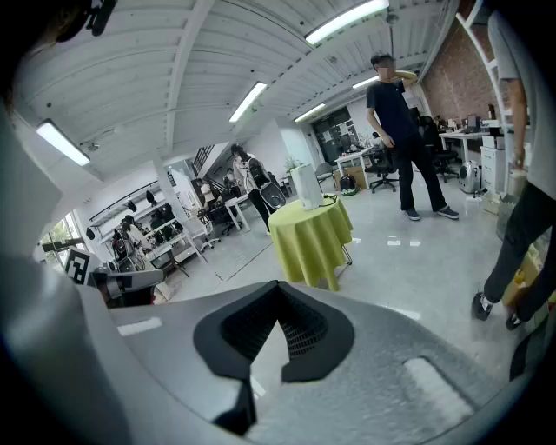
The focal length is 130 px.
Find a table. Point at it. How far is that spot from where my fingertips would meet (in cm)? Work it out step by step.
Where the fingertips would meet: at (270, 280), depth ≈ 10.7 cm
Table: at (312, 234), depth ≈ 66.5 cm
Ahead = object depth − fingertip depth = 66.5 − 10.7 = 55.8 cm
Right of the fingertips ≈ 18.1 cm
Down from the fingertips ≈ 2.5 cm
Straight-line distance = √(ahead² + right² + down²) = √(55.8² + 18.1² + 2.5²) = 58.7 cm
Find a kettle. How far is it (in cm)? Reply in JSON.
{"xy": [307, 186], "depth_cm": 68.9}
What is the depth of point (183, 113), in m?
1.837
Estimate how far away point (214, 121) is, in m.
2.678
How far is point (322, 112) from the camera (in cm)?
406.9
